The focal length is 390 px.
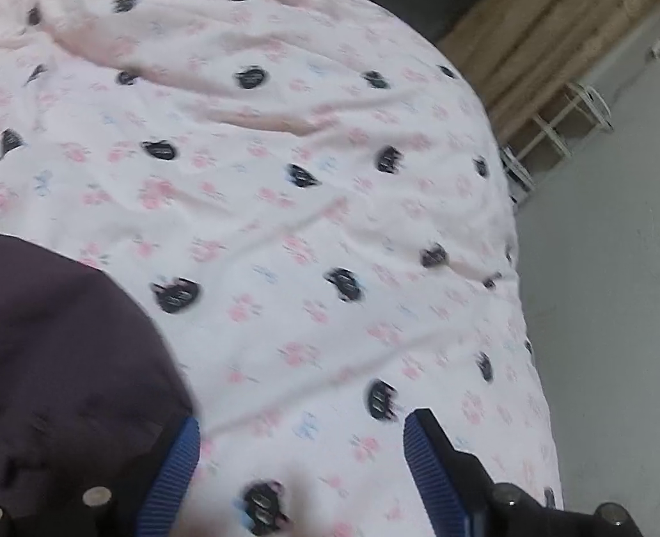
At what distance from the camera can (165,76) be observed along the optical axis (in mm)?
344

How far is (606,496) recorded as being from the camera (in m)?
0.754

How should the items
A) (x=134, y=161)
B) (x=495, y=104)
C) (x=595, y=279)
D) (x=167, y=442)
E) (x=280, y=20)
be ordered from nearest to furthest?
(x=167, y=442), (x=134, y=161), (x=280, y=20), (x=595, y=279), (x=495, y=104)

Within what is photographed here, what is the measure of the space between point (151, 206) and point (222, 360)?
4.75 inches

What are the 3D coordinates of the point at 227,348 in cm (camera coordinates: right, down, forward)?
(-6.0, 4.7, 22.1)

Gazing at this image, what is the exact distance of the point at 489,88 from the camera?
1494 mm

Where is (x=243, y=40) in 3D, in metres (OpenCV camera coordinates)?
(-0.087, -0.249, 0.364)

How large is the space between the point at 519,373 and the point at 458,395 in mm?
128

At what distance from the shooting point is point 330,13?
0.430 meters

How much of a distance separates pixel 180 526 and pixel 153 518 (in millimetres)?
108

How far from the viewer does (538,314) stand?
1.330 meters

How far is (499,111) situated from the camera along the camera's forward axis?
1.513m

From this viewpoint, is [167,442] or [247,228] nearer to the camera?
[167,442]

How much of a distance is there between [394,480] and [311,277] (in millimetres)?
160

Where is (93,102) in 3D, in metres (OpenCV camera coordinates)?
(-0.209, -0.158, 0.285)

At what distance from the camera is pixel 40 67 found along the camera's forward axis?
273 millimetres

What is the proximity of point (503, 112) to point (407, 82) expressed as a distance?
4.412 ft

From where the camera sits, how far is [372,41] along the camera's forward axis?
0.434m

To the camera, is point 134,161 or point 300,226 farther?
point 300,226

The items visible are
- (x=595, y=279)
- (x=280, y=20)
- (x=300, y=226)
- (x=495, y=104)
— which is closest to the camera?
(x=300, y=226)

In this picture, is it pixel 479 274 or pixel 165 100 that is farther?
pixel 479 274

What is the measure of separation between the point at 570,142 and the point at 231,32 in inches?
63.06

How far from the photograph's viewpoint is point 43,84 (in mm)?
265
